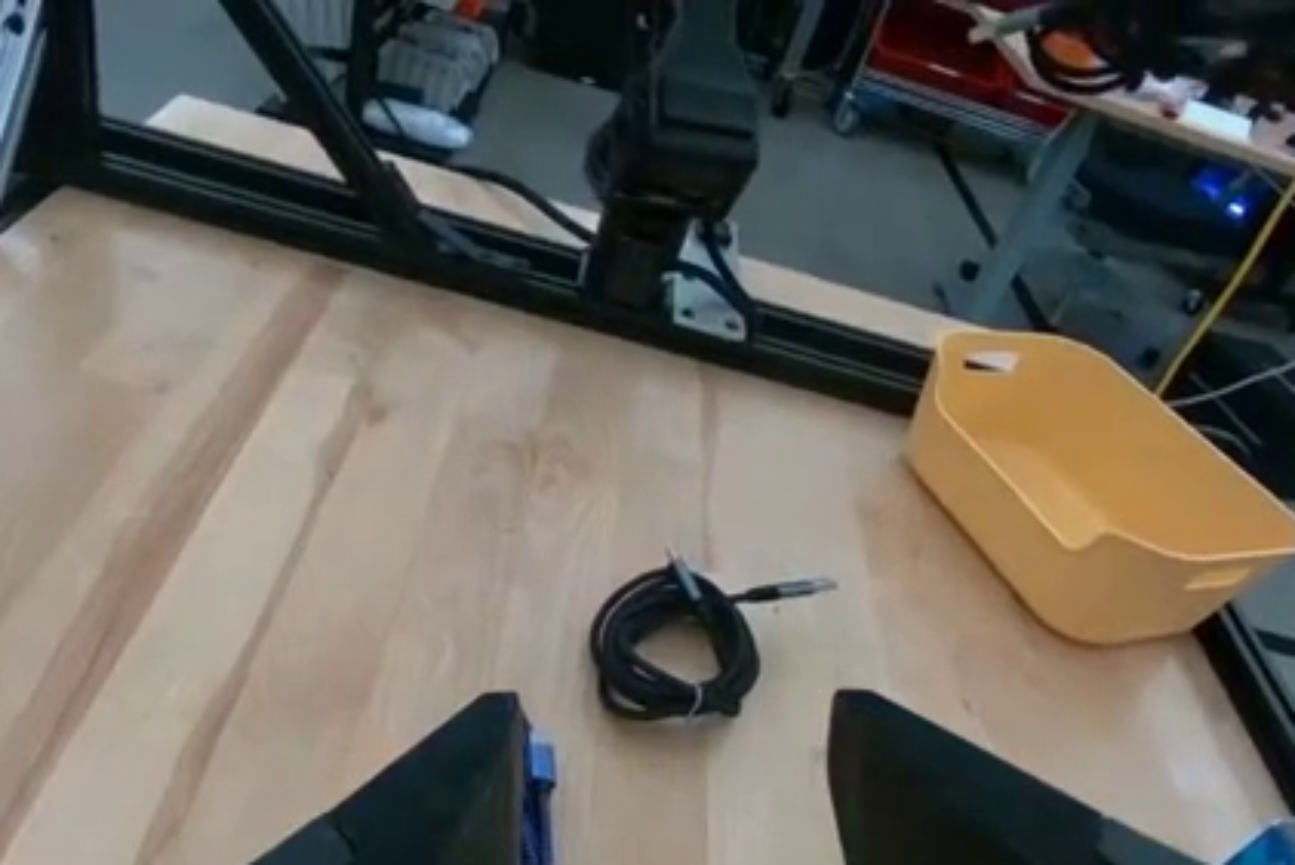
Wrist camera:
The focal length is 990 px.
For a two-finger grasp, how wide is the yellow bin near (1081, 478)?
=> 199 millimeters.
